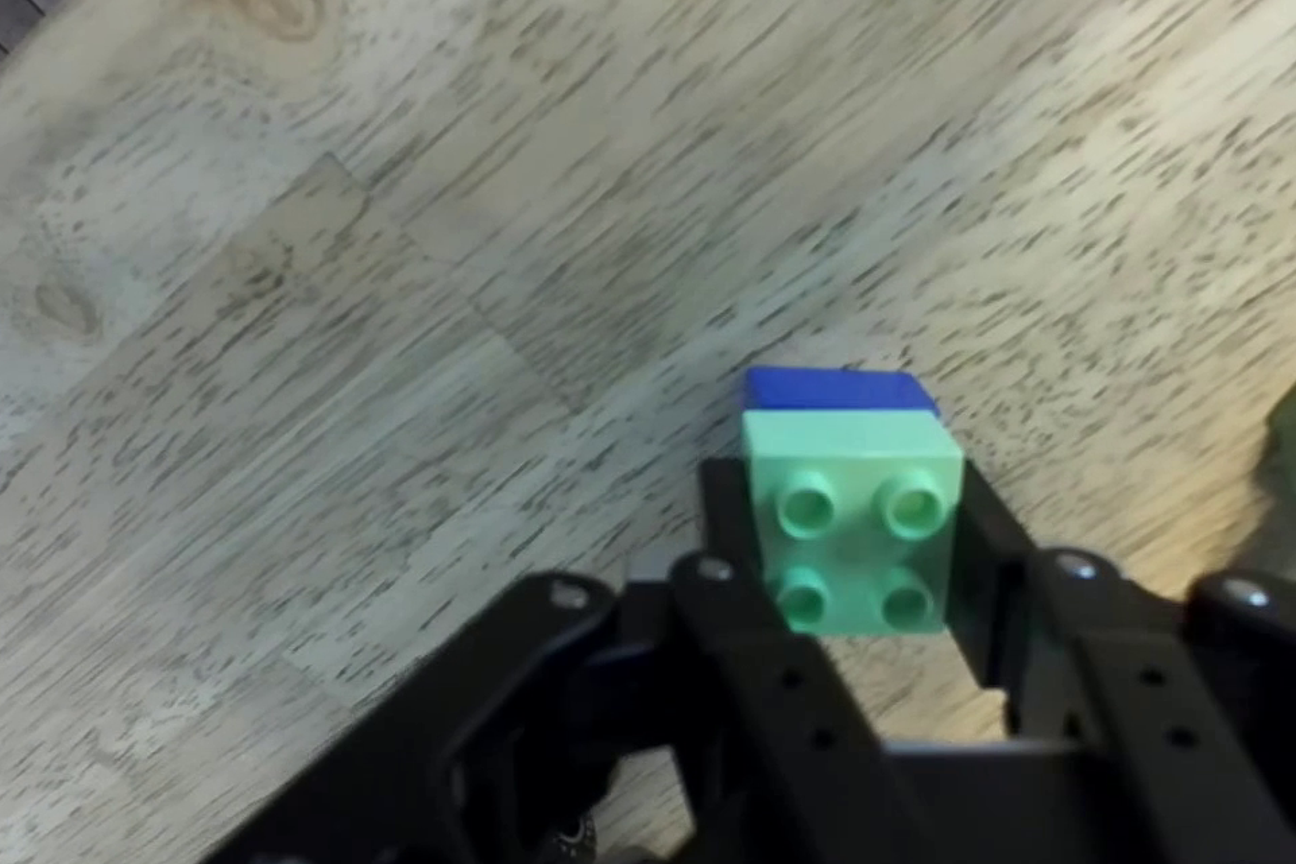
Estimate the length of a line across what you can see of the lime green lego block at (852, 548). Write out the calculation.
Physical span ~ 3.5 cm
Opposite edges: (852, 410), (852, 634)
Span in pixels = 634 - 410 = 224 px
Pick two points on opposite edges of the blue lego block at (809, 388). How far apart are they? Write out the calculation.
Physical span ~ 3.1 cm
Opposite edges: (743, 387), (927, 391)
Span in pixels = sqrt((927 - 743)**2 + (391 - 387)**2) = 184 px
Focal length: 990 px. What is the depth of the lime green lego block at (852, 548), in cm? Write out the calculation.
Distance from the camera = focal length * physical span / span in pixels = 990 * 3.5 / 224 = 15.5 cm
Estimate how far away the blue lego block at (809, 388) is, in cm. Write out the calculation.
Distance from the camera = focal length * physical span / span in pixels = 990 * 3.1 / 184 = 16.7 cm
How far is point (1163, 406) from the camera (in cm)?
18.7
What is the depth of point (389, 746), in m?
0.094
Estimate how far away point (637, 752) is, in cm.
12.2
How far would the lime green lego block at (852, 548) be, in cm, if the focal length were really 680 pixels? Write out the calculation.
Distance from the camera = focal length * physical span / span in pixels = 680 * 3.5 / 224 = 10.6 cm
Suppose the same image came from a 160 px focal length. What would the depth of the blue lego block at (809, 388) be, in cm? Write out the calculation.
Distance from the camera = focal length * physical span / span in pixels = 160 * 3.1 / 184 = 2.7 cm
